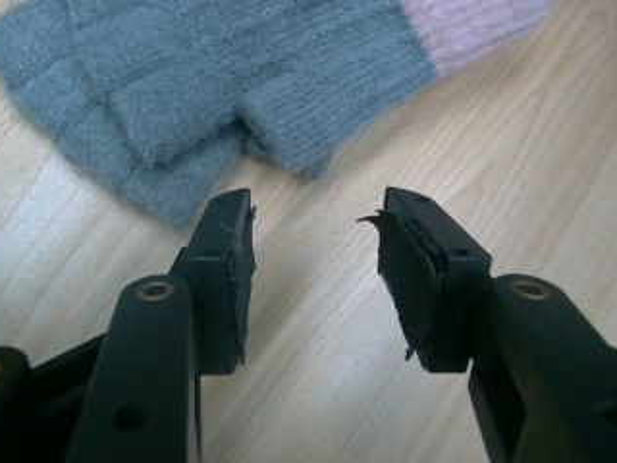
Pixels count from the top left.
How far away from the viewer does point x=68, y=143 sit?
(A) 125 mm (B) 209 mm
A
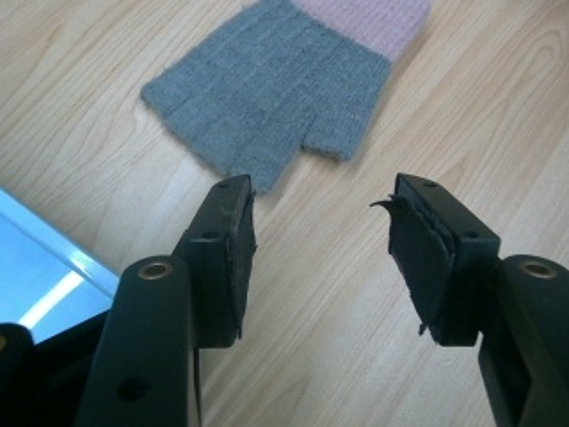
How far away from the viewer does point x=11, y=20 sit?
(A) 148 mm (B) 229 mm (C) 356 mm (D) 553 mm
B
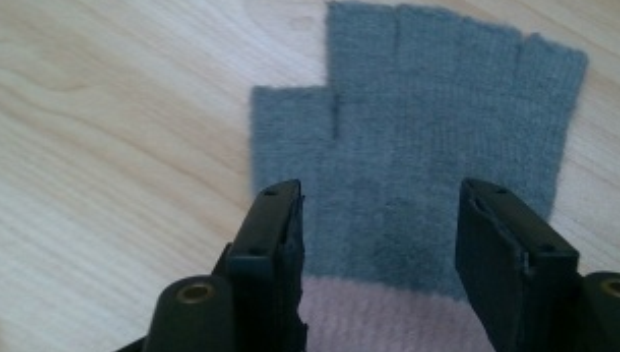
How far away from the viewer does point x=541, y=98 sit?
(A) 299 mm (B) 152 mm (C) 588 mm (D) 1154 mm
B
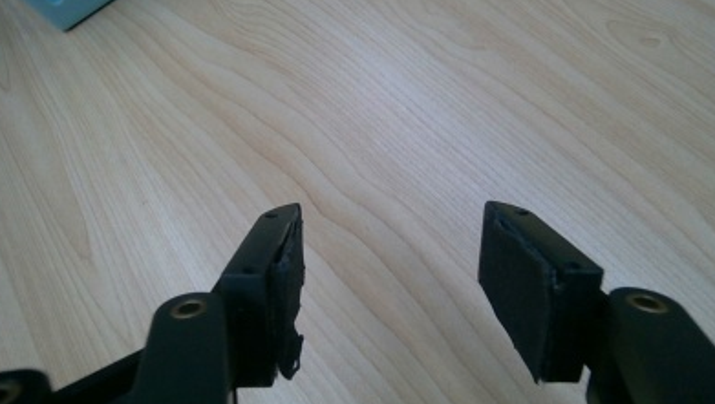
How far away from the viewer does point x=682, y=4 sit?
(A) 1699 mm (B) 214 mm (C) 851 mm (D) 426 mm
B
